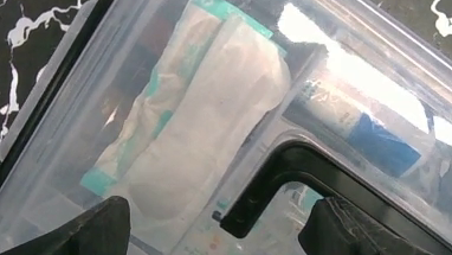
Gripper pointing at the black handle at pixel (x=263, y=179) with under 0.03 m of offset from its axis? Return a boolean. True
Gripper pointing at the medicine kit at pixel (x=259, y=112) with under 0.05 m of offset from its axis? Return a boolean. True
